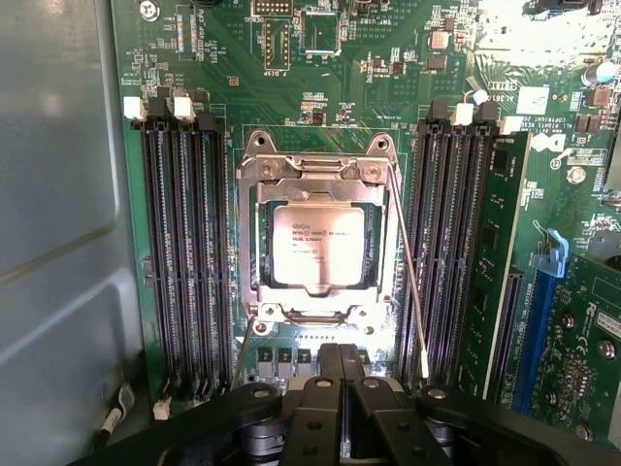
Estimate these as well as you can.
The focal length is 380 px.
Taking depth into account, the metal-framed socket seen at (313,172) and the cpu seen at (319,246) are 3.4 centimeters apart.
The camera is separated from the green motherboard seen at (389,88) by 16.9 centimeters.
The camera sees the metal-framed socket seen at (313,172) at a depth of 17.4 centimeters.
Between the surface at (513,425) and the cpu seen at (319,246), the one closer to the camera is the surface at (513,425).
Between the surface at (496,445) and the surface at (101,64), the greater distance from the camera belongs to the surface at (101,64).
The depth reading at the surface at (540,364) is 19.4 centimeters.
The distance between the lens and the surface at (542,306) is 18.8 centimeters.
